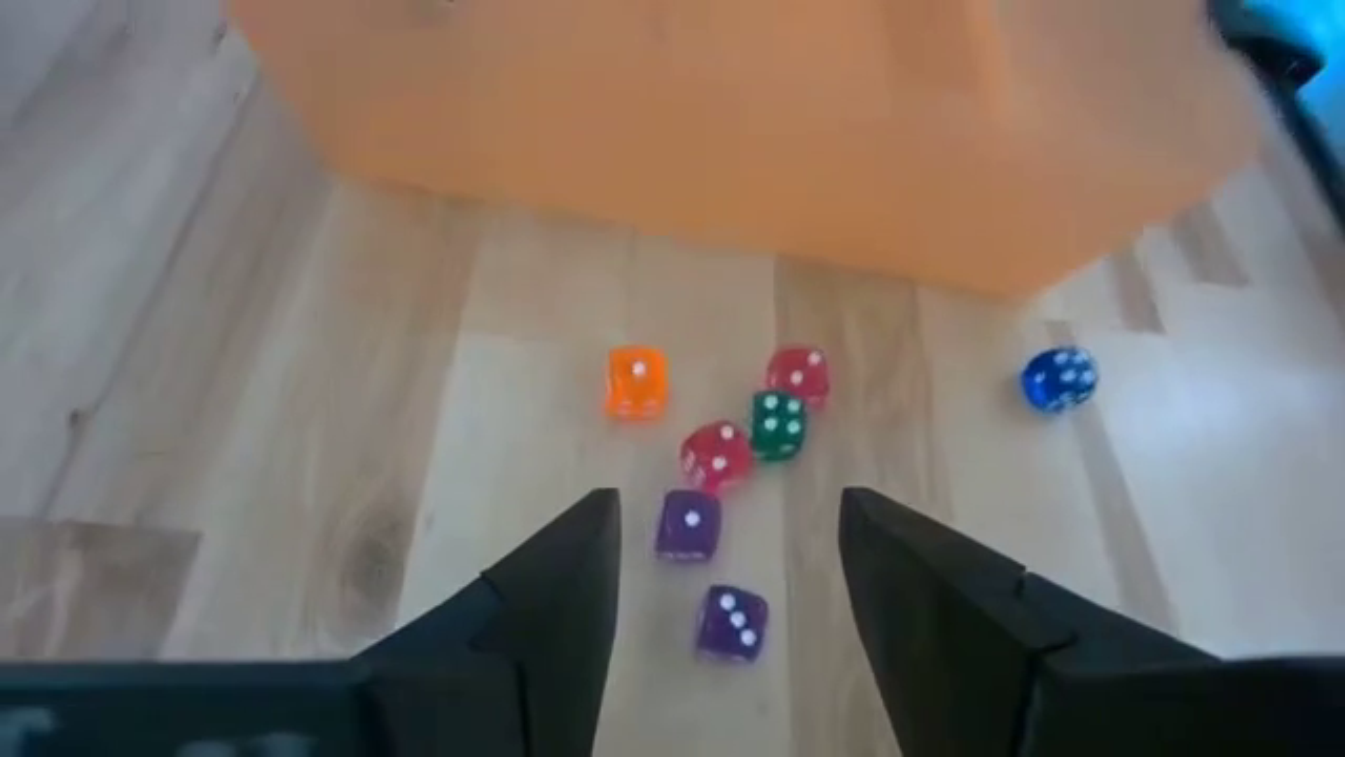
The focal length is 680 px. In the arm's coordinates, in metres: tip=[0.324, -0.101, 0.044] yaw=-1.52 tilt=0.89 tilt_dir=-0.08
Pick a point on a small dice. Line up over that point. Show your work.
Small dice: at (715, 455)
Where the gripper would land: (683, 592)
Error right in the image ≈ 0.005 m
Error up in the image ≈ 0.029 m
Image right, in the arm's axes = (cos(yaw), sin(yaw)) = (cos(-1.52), sin(-1.52)) = (0.051, -0.999)
Image up, in the arm's axes = (-sin(yaw), cos(yaw)) = (0.999, 0.051)
Move = error right × image right + error up × image up = 0.005 × (0.051, -0.999) + 0.029 × (0.999, 0.051) = (0.029, -0.004) m
New position = tip + move = (0.324, -0.101) + (0.029, -0.004) = (0.353, -0.105) m
Distance to move = √(0.029² + (-0.004)²) = 0.029 m
Lined up before the move (within 0.02 m)? 0.029 ≥ 0.02, so no
